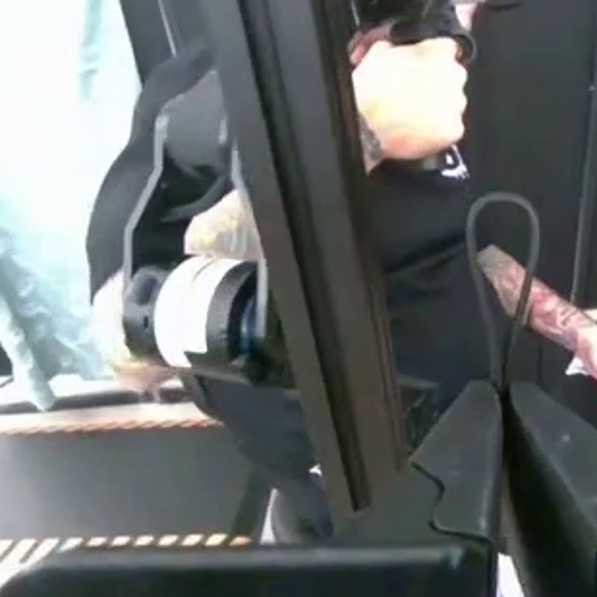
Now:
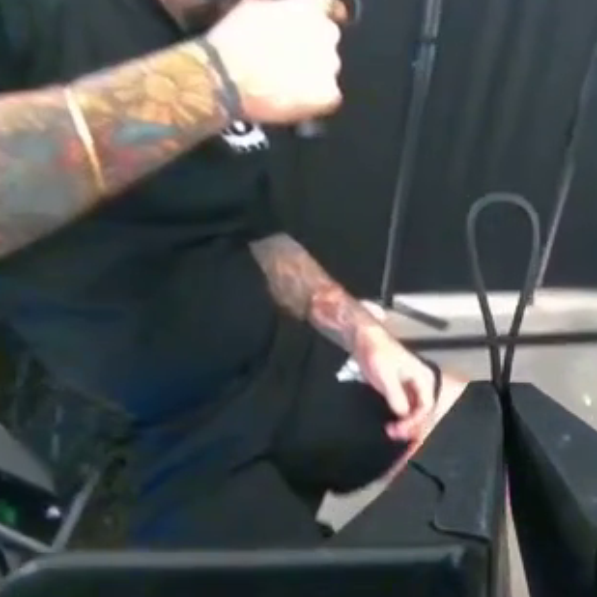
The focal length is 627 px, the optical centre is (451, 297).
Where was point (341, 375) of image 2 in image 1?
[569, 372]
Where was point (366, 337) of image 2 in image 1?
[586, 339]
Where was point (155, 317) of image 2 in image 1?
[430, 326]
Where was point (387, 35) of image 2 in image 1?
[564, 66]
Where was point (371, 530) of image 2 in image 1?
on the gripper
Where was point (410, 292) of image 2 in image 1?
out of view
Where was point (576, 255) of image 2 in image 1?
out of view
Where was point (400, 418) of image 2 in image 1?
out of view
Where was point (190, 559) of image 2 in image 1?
on the gripper
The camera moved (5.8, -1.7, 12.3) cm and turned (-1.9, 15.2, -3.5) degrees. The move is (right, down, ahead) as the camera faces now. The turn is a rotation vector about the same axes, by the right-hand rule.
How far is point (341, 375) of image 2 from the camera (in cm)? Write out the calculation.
In image 1: (569, 372)
Lens distortion: small
Without the rotation = (569, 372) rotated by (1.9, -15.2, 3.5) degrees = (397, 352)
Disparity in x = 397 - 341 = 56 px
Pixels from centre = 397 - 451 = -54 px
Depth = (focal length · move right - pixels from centre · move ahead) / disparity = (627 · 5.8 - (-54) · 12.3) / 56 = (3636.6 - (-664.2)) / 56 = 4300.8 / 56 = 76.8 cm
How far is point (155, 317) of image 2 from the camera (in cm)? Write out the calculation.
In image 1: (430, 326)
Lens distortion: small
Without the rotation = (430, 326) rotated by (1.9, -15.2, 3.5) degrees = (257, 299)
Disparity in x = 257 - 155 = 102 px
Pixels from centre = 257 - 451 = -194 px
Depth = (focal length · move right - pixels from centre · move ahead) / disparity = (627 · 5.8 - (-194) · 12.3) / 102 = (3636.6 - (-2386.2)) / 102 = 6022.8 / 102 = 59.0 cm
